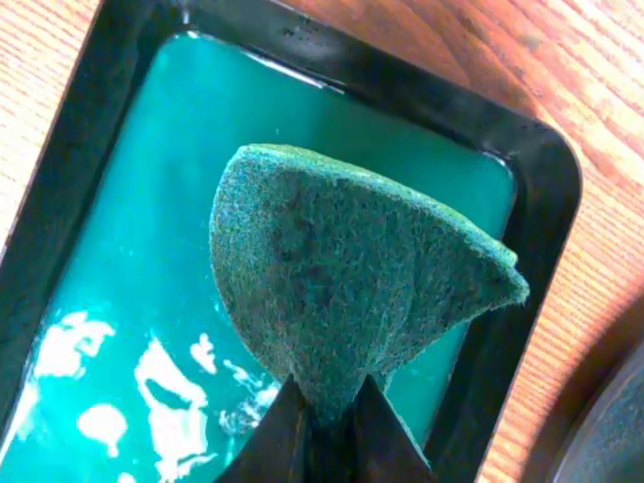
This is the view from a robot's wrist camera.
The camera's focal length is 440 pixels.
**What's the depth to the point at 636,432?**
Around 8.5 in.

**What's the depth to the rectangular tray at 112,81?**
Around 6.3 in.

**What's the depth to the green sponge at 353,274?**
Around 3.3 in.

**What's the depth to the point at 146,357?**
Around 7.2 in.

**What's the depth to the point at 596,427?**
Around 8.3 in.

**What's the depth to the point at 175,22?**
Around 7.0 in.

